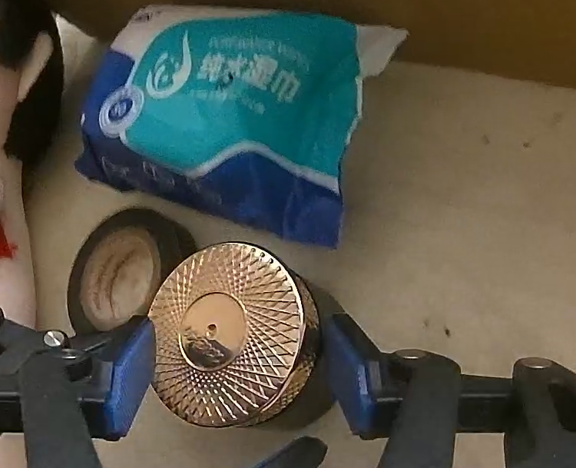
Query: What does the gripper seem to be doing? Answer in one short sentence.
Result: It seems to be grasping a round object with a shiny, patterned top.
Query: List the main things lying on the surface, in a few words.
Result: wipes packet, tape roll, round gold-topped object
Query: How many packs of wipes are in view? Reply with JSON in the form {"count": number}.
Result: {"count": 1}
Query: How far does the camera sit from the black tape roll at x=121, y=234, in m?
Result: ~0.210 meters
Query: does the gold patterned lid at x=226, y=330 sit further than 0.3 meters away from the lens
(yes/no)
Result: no
